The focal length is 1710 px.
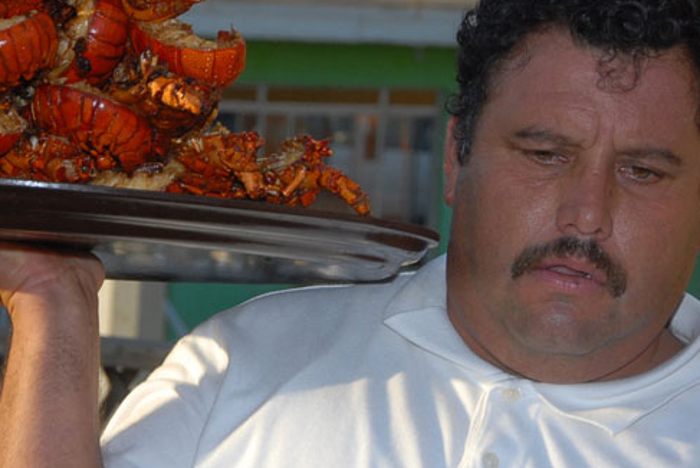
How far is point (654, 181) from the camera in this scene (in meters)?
2.22

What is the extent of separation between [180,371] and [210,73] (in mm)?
404

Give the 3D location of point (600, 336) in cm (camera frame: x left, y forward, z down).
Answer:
(-32, 221, 13)

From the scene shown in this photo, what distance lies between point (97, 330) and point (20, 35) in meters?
0.38

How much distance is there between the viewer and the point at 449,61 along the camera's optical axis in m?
13.4

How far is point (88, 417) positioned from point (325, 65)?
10.8 metres

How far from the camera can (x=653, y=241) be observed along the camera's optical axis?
2207 millimetres

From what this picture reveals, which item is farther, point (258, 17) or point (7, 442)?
point (258, 17)

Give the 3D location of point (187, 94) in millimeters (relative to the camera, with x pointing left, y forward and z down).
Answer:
(199, 2095, -172)

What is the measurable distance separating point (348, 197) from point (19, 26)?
56 cm

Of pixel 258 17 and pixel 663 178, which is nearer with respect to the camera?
pixel 663 178

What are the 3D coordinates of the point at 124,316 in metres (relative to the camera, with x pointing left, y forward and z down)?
(0.63, 4.73, 0.23)

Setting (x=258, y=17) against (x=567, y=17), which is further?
(x=258, y=17)

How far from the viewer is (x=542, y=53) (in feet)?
7.36

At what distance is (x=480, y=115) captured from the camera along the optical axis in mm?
2311

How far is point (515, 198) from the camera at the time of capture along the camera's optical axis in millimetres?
2217

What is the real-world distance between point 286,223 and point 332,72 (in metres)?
10.9

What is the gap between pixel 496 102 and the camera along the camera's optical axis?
89.9 inches

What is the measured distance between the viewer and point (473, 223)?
7.45 feet

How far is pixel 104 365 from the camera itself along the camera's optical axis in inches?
173

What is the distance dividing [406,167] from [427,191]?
0.83 ft
